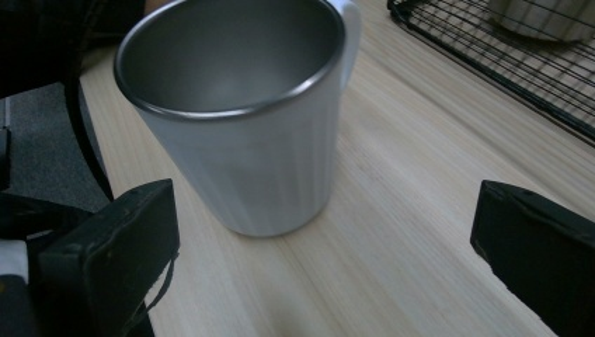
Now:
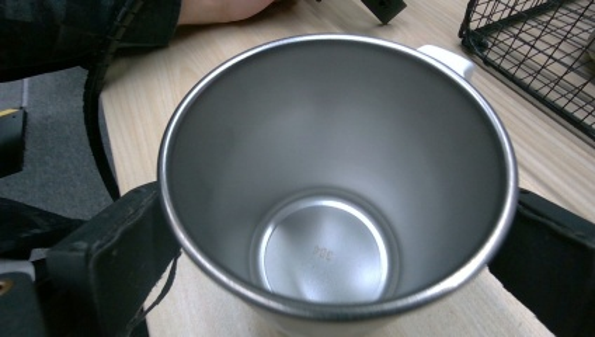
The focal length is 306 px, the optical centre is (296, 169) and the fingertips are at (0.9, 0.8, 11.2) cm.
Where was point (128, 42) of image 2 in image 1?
[101, 32]
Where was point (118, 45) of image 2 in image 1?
[92, 33]
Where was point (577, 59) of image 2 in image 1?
[481, 18]
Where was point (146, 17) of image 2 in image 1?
[115, 7]
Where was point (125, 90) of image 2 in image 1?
[102, 74]
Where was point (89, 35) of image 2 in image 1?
[66, 24]
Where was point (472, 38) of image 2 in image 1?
[397, 8]
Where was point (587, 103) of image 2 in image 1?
[486, 50]
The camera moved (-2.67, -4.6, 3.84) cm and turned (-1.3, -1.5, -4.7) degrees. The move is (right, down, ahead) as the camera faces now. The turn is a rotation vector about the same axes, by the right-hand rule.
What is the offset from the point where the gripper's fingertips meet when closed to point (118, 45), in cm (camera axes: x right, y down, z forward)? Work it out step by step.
Same point in image 1: (92, 33)
Lens distortion: small
Corrected for the turn = (92, 33) rotated by (1.3, 1.5, 4.7) degrees = (113, 11)
Parallax in y = 11 − 45 = -34 px
Pixels from centre = 11 − 169 = -158 px
Depth = (focal length × move down − pixels from centre × move ahead) ÷ parallax = (306 × (-4.6) − (-158) × 3.84) ÷ (-34) = (-1407.6 − (-606.72)) ÷ (-34) = -800.88 ÷ (-34) = 23.6 cm
Right of the camera ≈ -13.9 cm
Down from the camera ≈ -9.7 cm
From the fingertips = (right, down, depth) − fingertips = (-13.9, -9.7, 23.6) − (0.9, 0.8, 11.2) = (-14.8, -10.5, 12.4) cm
Between the fingers? no
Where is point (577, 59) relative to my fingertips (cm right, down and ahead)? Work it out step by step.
Same point in image 1: (481, 18)
Lens distortion: small
Corrected for the turn = (481, 18) rotated by (1.3, 1.5, 4.7) degrees = (507, 23)
Parallax in x = 507 − 577 = -70 px
Pixels from centre = 507 − 296 = 211 px
Depth = (focal length × move right − pixels from centre × move ahead) ÷ parallax = (306 × (-2.67) − 211 × 3.84) ÷ (-70) = (-817.02 − 810.24) ÷ (-70) = -1627.26 ÷ (-70) = 23.2 cm
Right of the camera ≈ 21.5 cm
Down from the camera ≈ -8.4 cm
From the fingertips = (right, down, depth) − fingertips = (21.5, -8.4, 23.2) − (0.9, 0.8, 11.2) = (20.6, -9.2, 12.0) cm
Between the fingers? no
